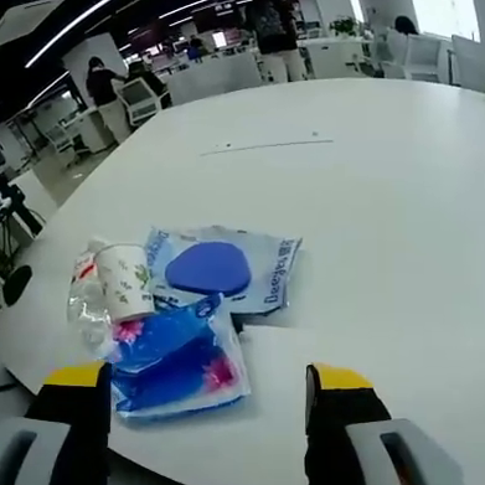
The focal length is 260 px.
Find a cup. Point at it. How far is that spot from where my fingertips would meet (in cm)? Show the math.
Where the fingertips would meet: at (227, 359), depth ≈ 12.8 cm
Cup: at (123, 272), depth ≈ 27.4 cm
Forward = object depth − fingertip depth = 27.4 − 12.8 = 14.6 cm
Right of the fingertips ≈ -10.0 cm
Down from the fingertips ≈ -3.4 cm
Total distance = √(forward² + right² + down²) = √(14.6² + (-10.0)² + (-3.4)²) = 18.0 cm
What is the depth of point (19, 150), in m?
3.891
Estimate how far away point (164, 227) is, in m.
0.427
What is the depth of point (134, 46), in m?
2.627
